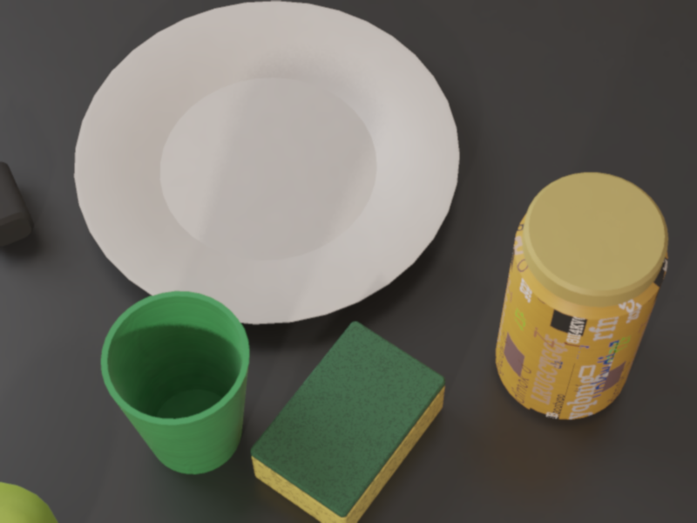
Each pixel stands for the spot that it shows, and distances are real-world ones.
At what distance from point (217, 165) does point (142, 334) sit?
0.542 feet

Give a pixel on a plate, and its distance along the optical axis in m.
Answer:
(267,160), 0.876 m

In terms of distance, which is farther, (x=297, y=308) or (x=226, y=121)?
(x=226, y=121)

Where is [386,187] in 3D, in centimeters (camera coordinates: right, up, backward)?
(2.3, 4.4, -86.3)

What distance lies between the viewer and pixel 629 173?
0.87 metres

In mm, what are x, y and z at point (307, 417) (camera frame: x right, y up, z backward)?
(-22, -82, -759)

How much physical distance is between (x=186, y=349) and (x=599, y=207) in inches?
9.17

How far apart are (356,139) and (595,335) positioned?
0.24m

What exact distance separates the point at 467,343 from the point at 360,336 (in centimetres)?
7.2

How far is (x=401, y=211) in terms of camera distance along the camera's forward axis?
84.9 cm

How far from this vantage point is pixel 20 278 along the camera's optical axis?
2.767 feet

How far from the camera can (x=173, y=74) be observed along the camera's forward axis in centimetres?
90.0

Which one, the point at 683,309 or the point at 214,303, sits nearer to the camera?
the point at 214,303

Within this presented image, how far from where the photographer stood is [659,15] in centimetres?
93.2

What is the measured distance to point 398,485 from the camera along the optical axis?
2.554ft

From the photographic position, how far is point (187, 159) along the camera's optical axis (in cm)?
87.7

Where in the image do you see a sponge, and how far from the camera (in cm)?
(348, 426), 75.7 cm

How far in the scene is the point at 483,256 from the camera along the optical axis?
84.7cm
